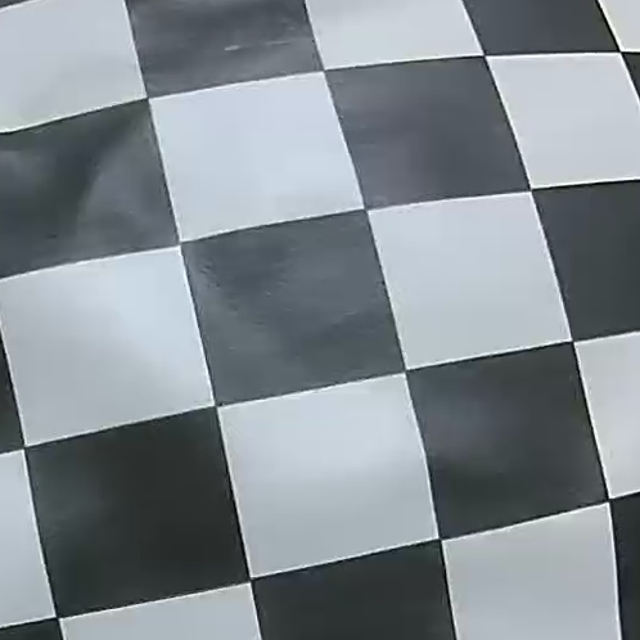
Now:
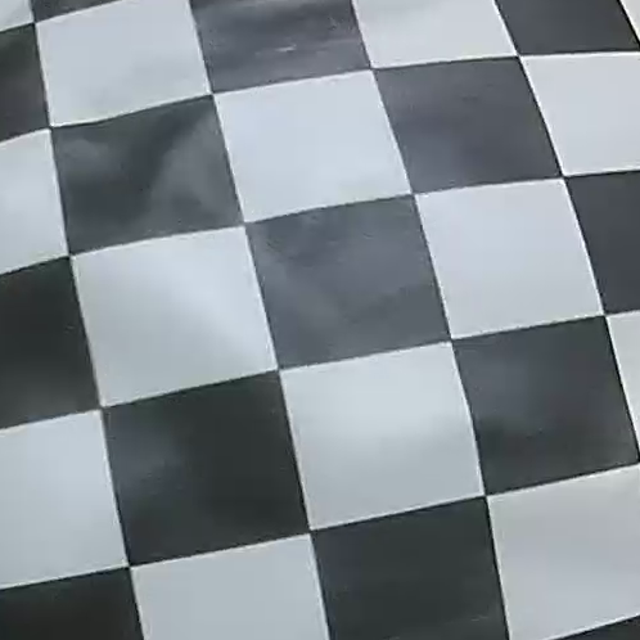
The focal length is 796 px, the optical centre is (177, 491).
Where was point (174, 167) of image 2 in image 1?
[104, 180]
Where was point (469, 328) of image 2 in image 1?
[425, 357]
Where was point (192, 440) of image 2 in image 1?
[122, 482]
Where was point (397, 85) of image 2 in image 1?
[351, 88]
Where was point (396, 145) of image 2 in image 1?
[348, 155]
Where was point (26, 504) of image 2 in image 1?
out of view
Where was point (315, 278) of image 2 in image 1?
[257, 303]
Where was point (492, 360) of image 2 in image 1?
[450, 392]
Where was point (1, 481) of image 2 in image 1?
out of view
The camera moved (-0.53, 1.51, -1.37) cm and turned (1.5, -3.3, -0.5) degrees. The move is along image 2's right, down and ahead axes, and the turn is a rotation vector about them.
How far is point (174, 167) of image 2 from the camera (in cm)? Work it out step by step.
In image 1: (104, 180)
Lens distortion: too large to triangulate
Depth by eye ≈ 19.3 cm
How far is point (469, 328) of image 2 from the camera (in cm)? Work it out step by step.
In image 1: (425, 357)
Lens distortion: too large to triangulate
Depth by eye ≈ 18.5 cm
